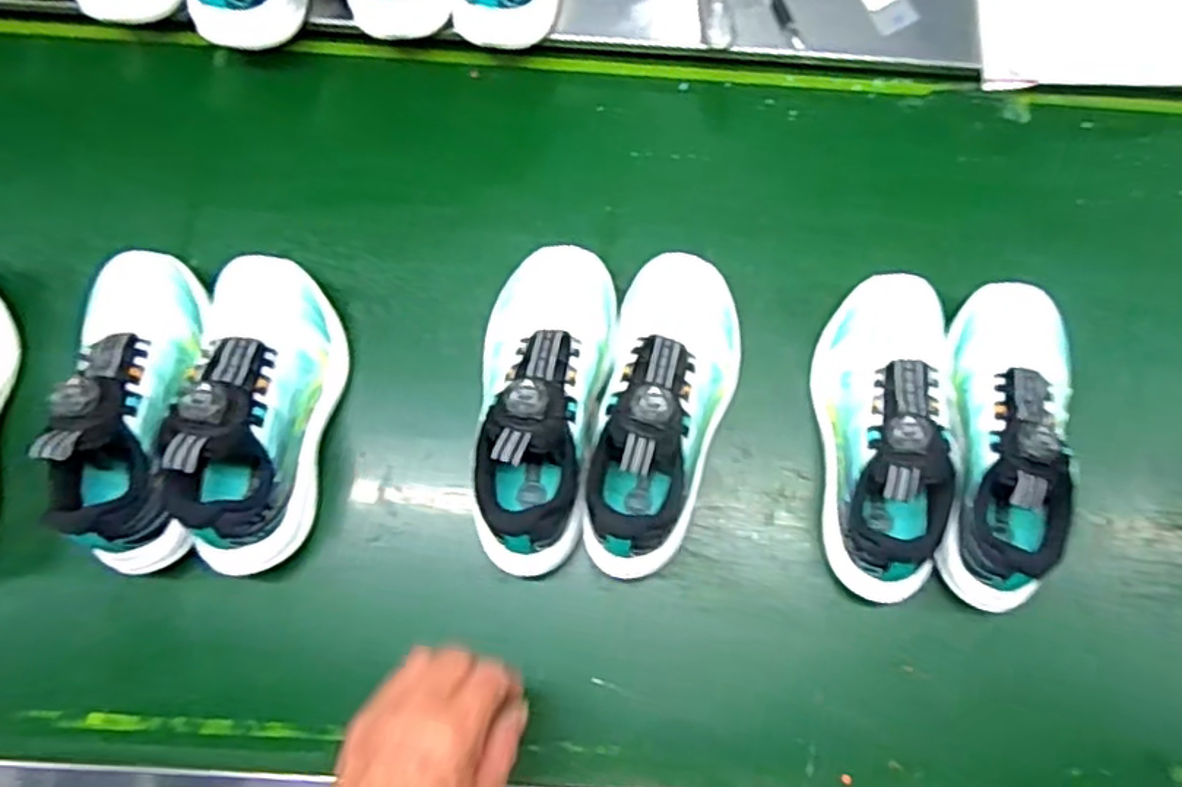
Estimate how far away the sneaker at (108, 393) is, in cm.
56.9
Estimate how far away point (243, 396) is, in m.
0.535
